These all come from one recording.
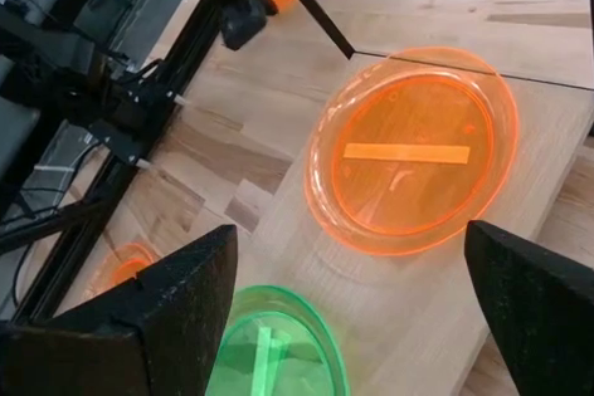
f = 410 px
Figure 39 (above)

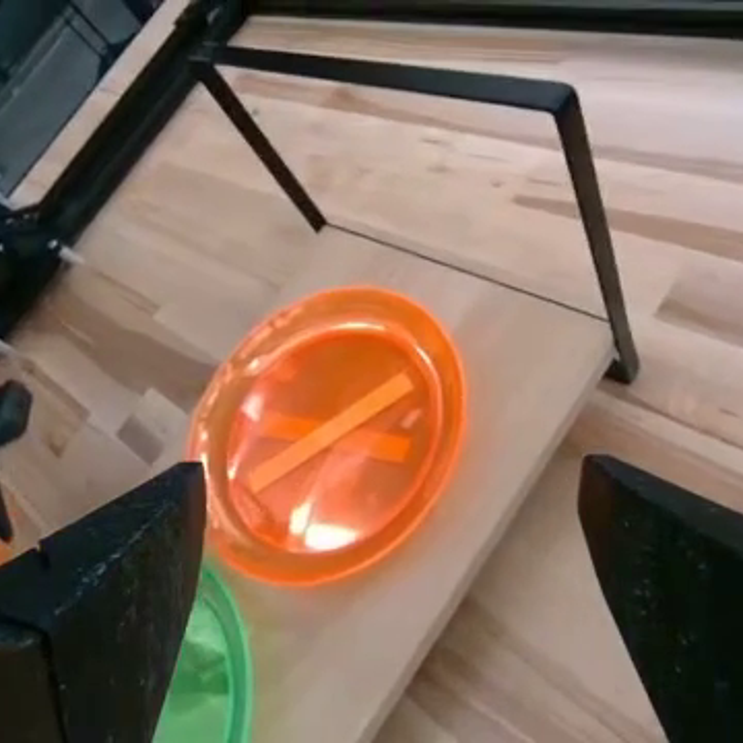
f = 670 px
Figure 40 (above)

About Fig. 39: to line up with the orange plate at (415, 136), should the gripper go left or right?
right
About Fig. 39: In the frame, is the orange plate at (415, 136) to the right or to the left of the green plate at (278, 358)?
right
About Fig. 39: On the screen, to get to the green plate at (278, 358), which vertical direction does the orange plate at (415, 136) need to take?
down
